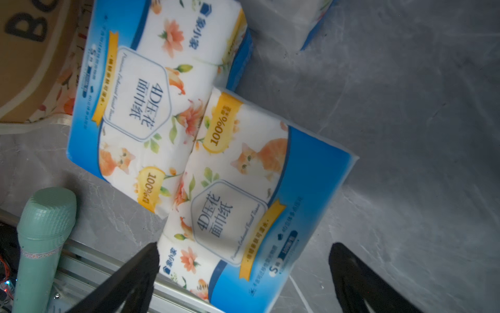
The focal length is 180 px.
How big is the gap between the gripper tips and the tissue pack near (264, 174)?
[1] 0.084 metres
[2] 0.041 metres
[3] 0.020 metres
2
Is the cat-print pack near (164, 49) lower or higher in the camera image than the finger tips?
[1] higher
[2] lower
1
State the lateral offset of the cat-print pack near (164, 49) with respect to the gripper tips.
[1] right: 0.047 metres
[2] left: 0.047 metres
2
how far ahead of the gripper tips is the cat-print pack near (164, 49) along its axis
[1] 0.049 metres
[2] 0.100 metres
1
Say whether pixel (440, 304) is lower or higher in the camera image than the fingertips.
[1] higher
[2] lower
2
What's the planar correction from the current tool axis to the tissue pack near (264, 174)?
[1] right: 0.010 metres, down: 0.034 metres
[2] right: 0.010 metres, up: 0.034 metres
2
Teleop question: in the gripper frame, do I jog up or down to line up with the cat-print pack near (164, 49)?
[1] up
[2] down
1
